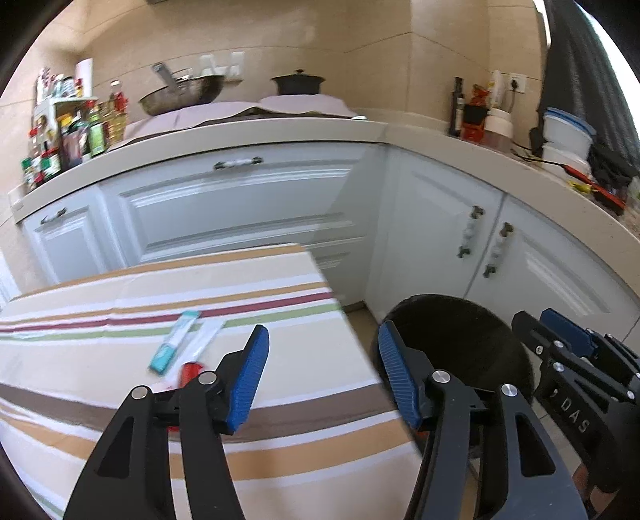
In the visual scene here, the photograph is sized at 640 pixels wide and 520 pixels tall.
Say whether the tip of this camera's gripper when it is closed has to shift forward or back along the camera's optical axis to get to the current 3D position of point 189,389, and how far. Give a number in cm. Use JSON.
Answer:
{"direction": "back", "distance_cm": 6.5}

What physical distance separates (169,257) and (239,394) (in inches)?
26.66

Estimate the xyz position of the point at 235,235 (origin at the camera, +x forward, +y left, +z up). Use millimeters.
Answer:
(649, 244, 93)

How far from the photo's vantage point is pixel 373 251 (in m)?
0.86

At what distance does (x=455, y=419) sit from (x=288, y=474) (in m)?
0.14

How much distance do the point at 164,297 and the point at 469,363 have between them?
0.51 metres

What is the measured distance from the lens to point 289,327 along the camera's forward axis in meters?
0.24

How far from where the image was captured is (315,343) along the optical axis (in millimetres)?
228

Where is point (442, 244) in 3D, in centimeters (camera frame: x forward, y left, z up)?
(53.3, -28.2, 5.8)

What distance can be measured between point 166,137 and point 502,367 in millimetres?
817

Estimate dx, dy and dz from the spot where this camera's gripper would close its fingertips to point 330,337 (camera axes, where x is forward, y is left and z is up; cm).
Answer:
(10.3, -0.7, -3.3)

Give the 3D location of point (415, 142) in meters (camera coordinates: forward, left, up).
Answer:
(0.505, -0.222, 0.303)

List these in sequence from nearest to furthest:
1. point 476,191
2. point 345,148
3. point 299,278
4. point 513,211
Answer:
point 299,278 → point 513,211 → point 476,191 → point 345,148

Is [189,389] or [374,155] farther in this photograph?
[374,155]

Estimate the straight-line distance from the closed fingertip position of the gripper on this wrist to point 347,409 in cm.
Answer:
9.1

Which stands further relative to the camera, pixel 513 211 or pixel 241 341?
pixel 513 211

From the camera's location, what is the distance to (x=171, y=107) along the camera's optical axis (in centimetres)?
52.0

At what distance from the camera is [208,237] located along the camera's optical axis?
0.62 metres

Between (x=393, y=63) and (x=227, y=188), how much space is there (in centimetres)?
71.6

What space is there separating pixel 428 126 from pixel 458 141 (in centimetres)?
40.4

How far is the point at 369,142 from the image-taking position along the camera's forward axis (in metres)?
0.61

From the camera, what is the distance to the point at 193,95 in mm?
530

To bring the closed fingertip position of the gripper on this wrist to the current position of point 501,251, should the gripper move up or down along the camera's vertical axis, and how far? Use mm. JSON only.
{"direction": "up", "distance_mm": 66}

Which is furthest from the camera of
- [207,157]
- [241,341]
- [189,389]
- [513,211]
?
[207,157]

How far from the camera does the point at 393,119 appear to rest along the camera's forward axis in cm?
71.4

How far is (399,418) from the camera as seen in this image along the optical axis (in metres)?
0.16

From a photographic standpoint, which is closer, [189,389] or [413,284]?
[189,389]
